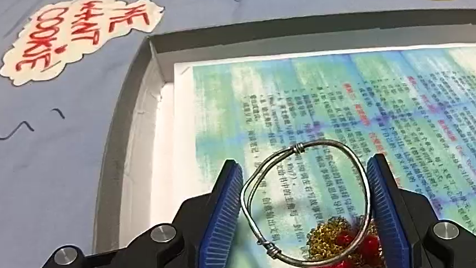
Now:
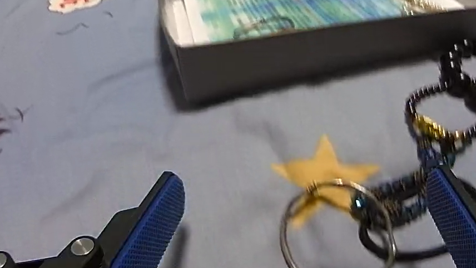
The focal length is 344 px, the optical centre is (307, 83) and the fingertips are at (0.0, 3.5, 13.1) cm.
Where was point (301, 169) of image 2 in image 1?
out of view
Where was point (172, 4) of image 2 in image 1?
[154, 103]
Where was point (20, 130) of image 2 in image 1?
out of view
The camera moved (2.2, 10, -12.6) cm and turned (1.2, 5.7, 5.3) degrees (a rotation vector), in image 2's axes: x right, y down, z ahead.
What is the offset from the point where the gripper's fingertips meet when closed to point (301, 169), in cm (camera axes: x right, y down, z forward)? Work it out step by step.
Same point in image 1: out of view, so can't triangulate
Depth by eye ≈ 15.7 cm
Right of the camera = (x - centre x) * depth / focal length = (301 - 307) * 15.7 / 344 = -0.3 cm
Down from the camera = (y - centre y) * depth / focal length = (169 - 83) * 15.7 / 344 = 3.9 cm
From the fingertips = (right, down, depth) - fingertips = (-0.3, 3.9, 15.7) - (0.0, 3.5, 13.1) = (-0.3, 0.4, 2.6) cm
Is that point where the fingertips would close? no
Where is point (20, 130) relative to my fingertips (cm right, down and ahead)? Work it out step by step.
Same point in image 1: out of view, so can't triangulate
Depth by eye ≈ 15.5 cm
Right of the camera ≈ -17.7 cm
Down from the camera ≈ 2.9 cm
From the fingertips = (right, down, depth) - fingertips = (-17.7, 2.9, 15.5) - (0.0, 3.5, 13.1) = (-17.7, -0.6, 2.4) cm
Is that point where the fingertips would close? no
